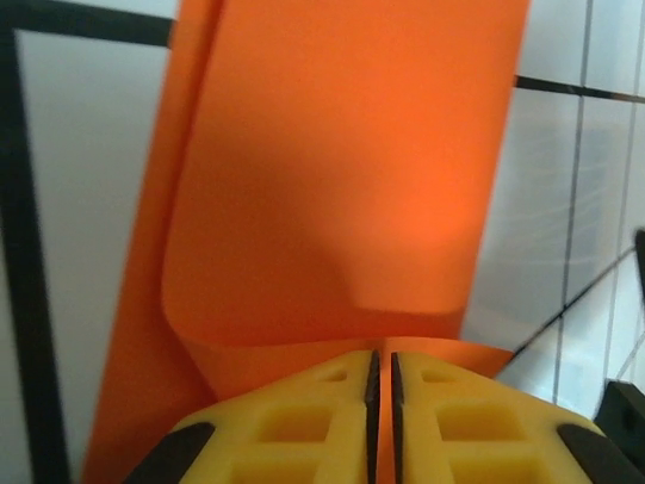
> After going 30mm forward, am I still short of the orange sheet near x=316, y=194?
No
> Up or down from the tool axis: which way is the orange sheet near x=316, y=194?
up
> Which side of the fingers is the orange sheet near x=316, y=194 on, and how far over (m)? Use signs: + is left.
0.013
